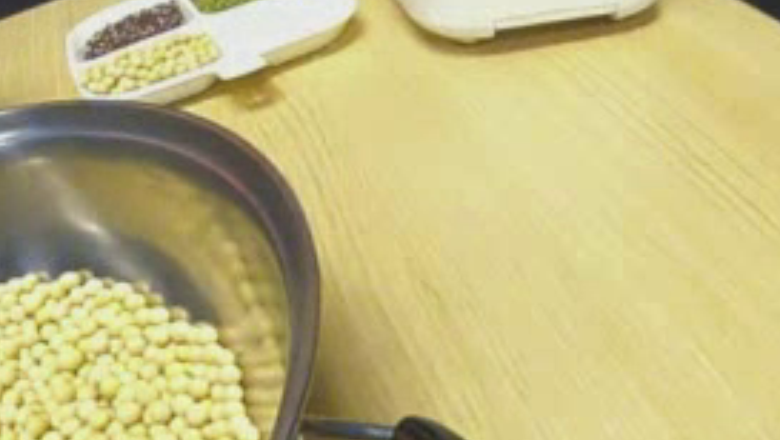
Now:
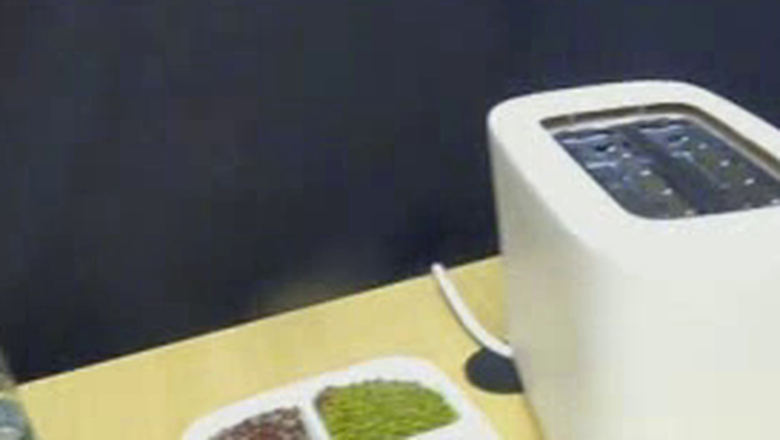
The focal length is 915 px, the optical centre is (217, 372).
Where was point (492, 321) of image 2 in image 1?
out of view
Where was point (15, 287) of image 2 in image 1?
out of view
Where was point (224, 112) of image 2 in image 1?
out of view
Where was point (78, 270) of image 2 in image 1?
out of view
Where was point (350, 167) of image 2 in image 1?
out of view
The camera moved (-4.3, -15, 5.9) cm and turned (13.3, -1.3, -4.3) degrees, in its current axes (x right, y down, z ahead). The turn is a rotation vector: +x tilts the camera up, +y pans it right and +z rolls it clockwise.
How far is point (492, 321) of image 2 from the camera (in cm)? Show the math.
In image 1: out of view, so can't triangulate
Depth ≈ 56.2 cm
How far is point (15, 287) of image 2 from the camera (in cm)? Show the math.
In image 1: out of view, so can't triangulate
Depth ≈ 70.3 cm
